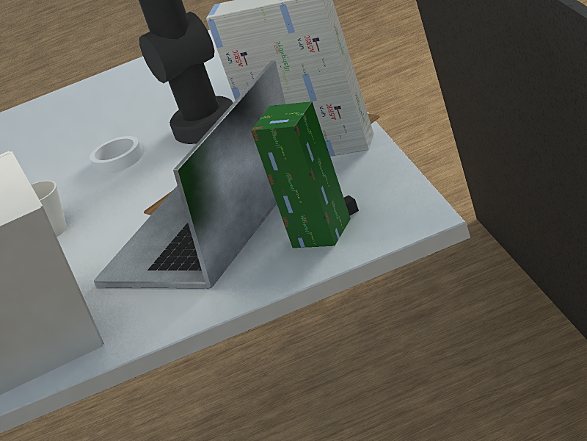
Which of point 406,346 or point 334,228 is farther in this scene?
point 406,346

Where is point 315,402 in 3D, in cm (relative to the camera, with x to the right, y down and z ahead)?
(4.6, 38.2, 300.9)

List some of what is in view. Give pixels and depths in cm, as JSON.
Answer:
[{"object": "box", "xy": [301, 174], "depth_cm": 207.2}]

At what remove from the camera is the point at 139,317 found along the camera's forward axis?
2.118 metres

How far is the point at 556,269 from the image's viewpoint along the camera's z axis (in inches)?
115.16

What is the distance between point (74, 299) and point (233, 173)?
31.2 cm

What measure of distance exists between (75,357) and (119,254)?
10.13 inches

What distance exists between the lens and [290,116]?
6.757 feet

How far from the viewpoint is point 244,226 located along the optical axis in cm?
220.1

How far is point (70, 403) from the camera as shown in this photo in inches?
79.77

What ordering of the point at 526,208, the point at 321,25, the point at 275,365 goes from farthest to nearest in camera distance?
1. the point at 275,365
2. the point at 526,208
3. the point at 321,25

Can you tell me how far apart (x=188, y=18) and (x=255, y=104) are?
0.395m

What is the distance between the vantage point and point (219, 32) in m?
2.297

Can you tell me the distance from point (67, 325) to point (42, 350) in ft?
0.169

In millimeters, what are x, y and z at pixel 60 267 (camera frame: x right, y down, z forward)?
(-328, 66, 2010)

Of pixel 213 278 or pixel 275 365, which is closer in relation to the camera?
pixel 213 278

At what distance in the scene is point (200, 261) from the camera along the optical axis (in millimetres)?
2101

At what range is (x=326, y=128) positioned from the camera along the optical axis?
2.353m
